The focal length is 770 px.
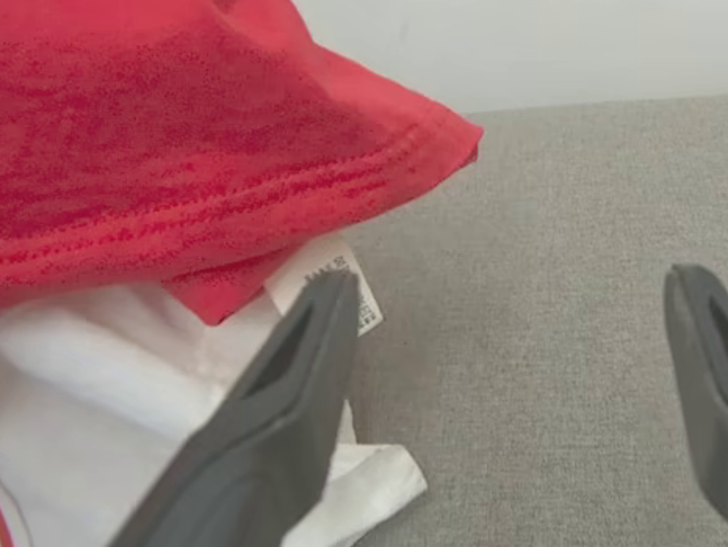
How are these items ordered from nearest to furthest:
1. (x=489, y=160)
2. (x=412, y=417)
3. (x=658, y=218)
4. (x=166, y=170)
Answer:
(x=166, y=170) < (x=412, y=417) < (x=658, y=218) < (x=489, y=160)

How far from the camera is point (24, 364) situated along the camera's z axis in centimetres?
19.7

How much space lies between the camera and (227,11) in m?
0.175

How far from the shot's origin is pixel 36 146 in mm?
177

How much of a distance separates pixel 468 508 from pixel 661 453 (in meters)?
0.067

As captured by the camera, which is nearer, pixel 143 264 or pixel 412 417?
pixel 143 264

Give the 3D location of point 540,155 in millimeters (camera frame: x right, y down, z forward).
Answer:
(94, -64, 400)

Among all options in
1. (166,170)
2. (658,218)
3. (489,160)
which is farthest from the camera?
(489,160)

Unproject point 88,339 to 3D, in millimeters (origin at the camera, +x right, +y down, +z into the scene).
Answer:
(-63, 15, 196)

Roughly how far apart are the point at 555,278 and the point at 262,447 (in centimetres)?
25.0

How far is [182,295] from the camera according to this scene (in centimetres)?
20.5

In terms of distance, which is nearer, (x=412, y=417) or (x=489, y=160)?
(x=412, y=417)

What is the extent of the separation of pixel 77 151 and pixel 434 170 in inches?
3.06

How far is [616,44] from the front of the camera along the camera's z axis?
1.851ft

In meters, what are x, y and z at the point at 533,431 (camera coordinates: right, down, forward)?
(0.058, 0.055, 0.261)

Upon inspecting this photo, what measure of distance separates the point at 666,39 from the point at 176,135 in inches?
18.94

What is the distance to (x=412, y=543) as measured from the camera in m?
0.244

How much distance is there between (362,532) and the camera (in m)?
0.243

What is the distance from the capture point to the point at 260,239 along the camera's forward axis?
189 mm

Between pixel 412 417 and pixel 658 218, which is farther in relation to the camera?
pixel 658 218

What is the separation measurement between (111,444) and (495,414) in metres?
0.123

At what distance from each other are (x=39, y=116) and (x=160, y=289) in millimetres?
53

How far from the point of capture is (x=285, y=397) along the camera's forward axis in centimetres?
9.0
